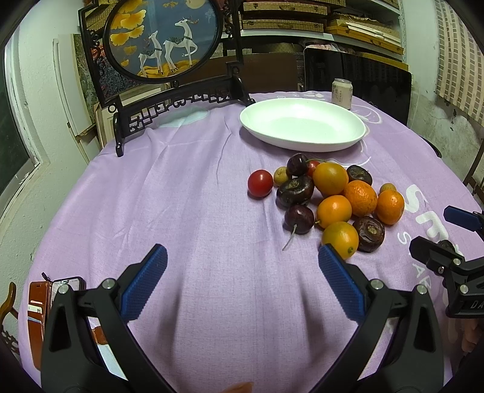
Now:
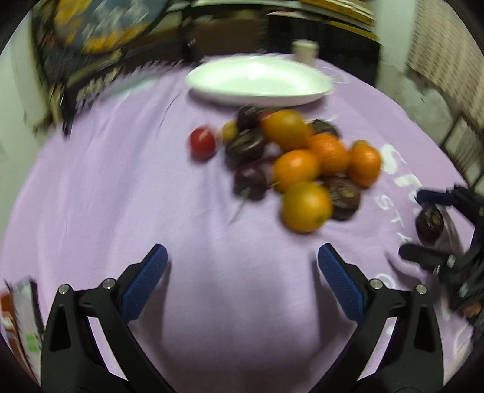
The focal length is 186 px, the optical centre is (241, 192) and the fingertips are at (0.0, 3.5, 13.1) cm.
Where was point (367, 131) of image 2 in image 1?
[396, 173]
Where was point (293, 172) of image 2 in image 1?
[332, 214]
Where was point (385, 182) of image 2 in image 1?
[407, 220]
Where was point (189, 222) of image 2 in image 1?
[249, 247]
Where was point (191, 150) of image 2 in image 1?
[250, 189]
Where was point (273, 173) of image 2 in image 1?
[316, 213]
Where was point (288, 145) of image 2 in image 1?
[329, 192]
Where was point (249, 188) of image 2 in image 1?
[297, 225]
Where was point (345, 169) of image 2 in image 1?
[373, 211]
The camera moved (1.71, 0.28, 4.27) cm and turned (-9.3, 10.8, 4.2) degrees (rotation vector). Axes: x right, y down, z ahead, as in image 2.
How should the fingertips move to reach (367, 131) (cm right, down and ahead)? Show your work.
In image 1: (396, 173)
Lens distortion: too large to triangulate
Depth by eye ≈ 22.9 cm
Right of the camera ≈ 19.5 cm
Down from the camera ≈ -9.5 cm
From the fingertips = (right, down, depth) - fingertips = (19.5, -9.5, 22.9) - (0.0, 3.5, 13.1) = (19.5, -13.0, 9.8) cm
Between the fingers? no
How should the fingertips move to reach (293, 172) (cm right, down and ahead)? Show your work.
In image 1: (332, 214)
Lens distortion: small
With the camera's turn undone = (332, 214) rotated by (9.3, -10.8, -4.2) degrees = (292, 178)
Parallax in y = 178 - 172 = 6 px, too small to triangulate
Depth by eye ≈ 14.1 cm
Right of the camera ≈ 4.1 cm
Down from the camera ≈ -1.5 cm
From the fingertips = (right, down, depth) - fingertips = (4.1, -1.5, 14.1) - (0.0, 3.5, 13.1) = (4.1, -5.0, 1.0) cm
Between the fingers? no
